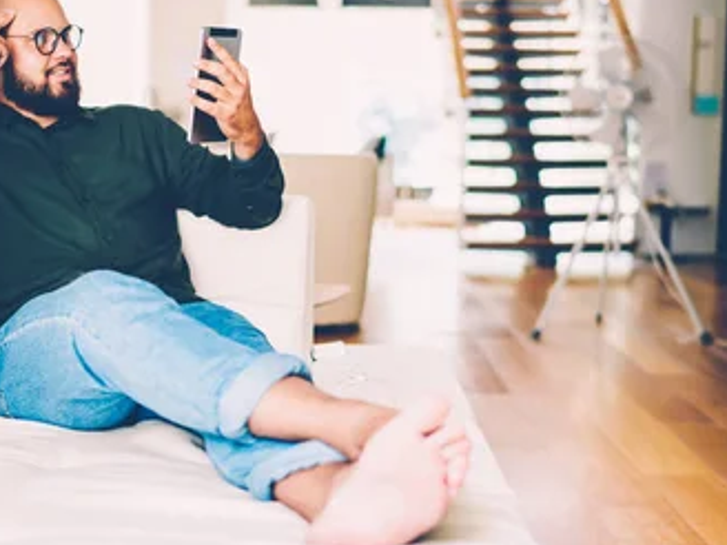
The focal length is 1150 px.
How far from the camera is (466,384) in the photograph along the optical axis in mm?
4111

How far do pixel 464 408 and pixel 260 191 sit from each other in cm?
55

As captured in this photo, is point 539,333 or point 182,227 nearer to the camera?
point 182,227

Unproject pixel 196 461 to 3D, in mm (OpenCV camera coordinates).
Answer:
(-240, 272, 1639)

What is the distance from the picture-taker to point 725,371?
450 centimetres

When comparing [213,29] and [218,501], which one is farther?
[213,29]

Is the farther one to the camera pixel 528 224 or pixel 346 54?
pixel 346 54

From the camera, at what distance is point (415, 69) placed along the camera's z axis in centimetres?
1280

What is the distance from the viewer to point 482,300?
644cm

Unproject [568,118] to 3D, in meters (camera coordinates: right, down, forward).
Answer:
(1.64, -1.24, 9.41)

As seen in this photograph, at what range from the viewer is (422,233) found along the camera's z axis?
10.9 m

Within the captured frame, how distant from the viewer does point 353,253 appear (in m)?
5.31

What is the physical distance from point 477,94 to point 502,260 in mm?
1440

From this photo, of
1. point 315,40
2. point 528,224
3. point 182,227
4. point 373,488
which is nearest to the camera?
point 373,488

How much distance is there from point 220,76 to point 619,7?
6996mm

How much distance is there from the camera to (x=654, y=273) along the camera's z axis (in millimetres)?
7956

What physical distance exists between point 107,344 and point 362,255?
3.79m

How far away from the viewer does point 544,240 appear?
8.60 metres

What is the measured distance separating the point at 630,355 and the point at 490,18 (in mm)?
5898

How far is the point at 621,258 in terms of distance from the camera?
8865 millimetres

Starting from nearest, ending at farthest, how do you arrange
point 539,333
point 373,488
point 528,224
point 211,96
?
point 373,488, point 211,96, point 539,333, point 528,224

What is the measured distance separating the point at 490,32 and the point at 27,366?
28.1 feet

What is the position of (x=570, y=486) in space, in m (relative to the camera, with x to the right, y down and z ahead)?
(0.51, 0.53, 2.90)
